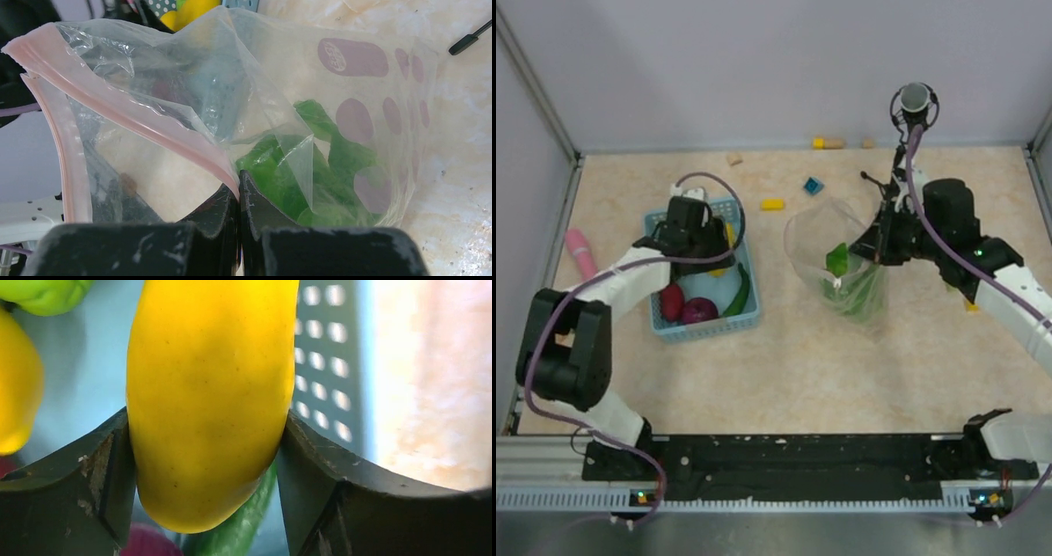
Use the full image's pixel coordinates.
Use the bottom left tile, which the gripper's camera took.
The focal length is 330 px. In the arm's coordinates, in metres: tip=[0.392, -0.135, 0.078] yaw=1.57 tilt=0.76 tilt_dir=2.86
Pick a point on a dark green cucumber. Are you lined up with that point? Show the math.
Dark green cucumber: at (236, 530)
Going straight down, the gripper lands at: (206, 415)
Error right in the image ≈ 0.027 m
Error up in the image ≈ -0.081 m
Image right, in the arm's axes = (cos(yaw), sin(yaw)) = (cos(1.57), sin(1.57)) = (0.001, 1.000)
Image up, in the arm's axes = (-sin(yaw), cos(yaw)) = (-1.000, 0.001)
Move = error right × image right + error up × image up = 0.027 × (0.001, 1.000) + (-0.081) × (-1.000, 0.001) = (0.081, 0.027) m
Target = tip + move = (0.392, -0.135) + (0.081, 0.027) = (0.473, -0.108) m
Length of the move = √(0.081² + 0.027²) = 0.085 m
Lined up (within 0.02 m)? 0.085 ≥ 0.02, so no
